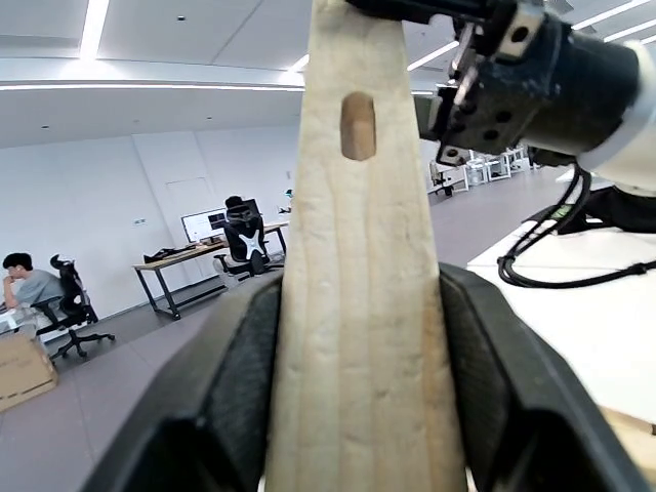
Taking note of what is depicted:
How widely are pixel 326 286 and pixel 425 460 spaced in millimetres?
45

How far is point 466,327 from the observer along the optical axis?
6.5 centimetres

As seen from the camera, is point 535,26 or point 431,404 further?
point 535,26

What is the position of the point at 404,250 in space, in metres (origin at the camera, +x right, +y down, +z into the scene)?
(0.017, -0.003, 0.084)

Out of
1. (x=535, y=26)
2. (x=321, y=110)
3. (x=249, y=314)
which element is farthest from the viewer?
(x=535, y=26)

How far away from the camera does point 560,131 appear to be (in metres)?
0.17

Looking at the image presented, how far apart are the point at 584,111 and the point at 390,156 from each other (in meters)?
0.14

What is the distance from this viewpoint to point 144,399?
5.4 centimetres

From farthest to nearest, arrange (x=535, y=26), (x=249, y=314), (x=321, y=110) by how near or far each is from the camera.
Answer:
(x=535, y=26), (x=321, y=110), (x=249, y=314)

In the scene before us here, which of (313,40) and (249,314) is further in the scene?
(313,40)

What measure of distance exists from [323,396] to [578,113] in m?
0.20

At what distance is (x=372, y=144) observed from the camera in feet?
0.33

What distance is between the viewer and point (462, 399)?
67 millimetres

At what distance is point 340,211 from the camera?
8.8 centimetres

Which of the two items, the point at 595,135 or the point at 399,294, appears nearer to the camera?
the point at 399,294

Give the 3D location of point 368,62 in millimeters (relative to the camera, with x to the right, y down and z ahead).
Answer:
(10, -70, 109)

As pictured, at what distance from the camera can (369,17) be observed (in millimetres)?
117

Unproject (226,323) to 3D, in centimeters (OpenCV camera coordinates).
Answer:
(-2.3, 1.2, 6.3)

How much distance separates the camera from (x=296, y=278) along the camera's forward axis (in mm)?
82

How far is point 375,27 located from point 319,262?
96mm

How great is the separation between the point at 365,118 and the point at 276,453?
0.10 meters

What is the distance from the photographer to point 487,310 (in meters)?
0.06
